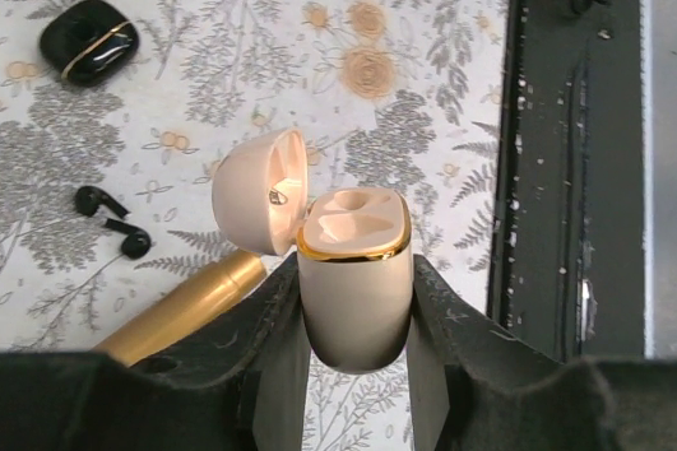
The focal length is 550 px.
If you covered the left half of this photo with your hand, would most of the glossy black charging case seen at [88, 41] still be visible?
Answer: no
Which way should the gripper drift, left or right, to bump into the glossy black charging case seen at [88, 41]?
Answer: left
